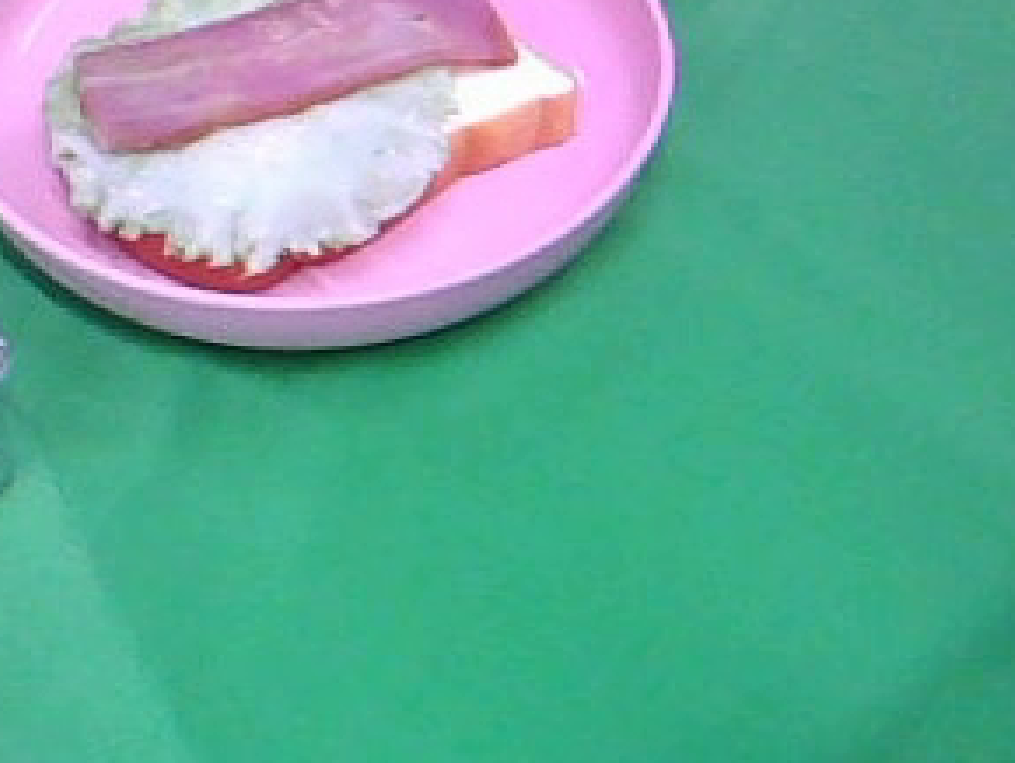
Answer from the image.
What depth does the camera see the bacon strip at column 288, row 57 at, in centimeters? A rough figure will do.
=> 49 cm
Along whichever side is longest, how long is the bacon strip at column 288, row 57, in centimeters? A rough figure will do.
=> 12 cm
